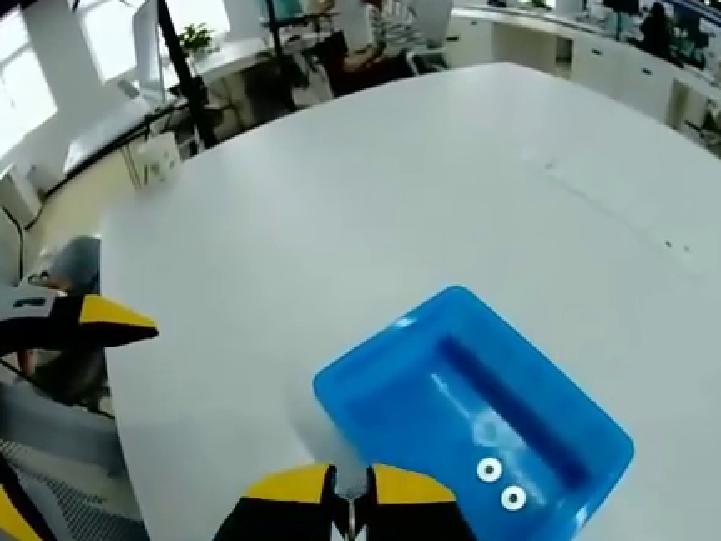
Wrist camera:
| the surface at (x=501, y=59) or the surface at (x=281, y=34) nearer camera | The surface at (x=281, y=34) |
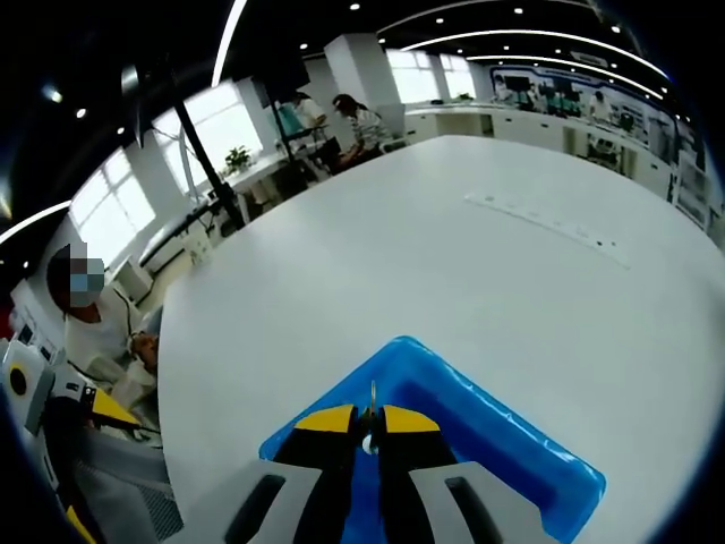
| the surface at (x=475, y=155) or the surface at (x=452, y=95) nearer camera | The surface at (x=475, y=155) |
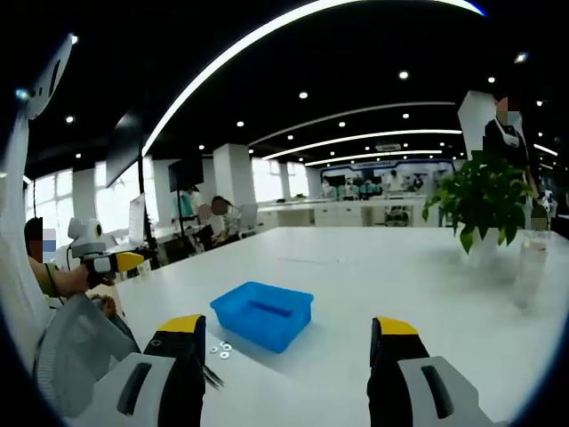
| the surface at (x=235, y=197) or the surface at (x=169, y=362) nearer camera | The surface at (x=169, y=362) |
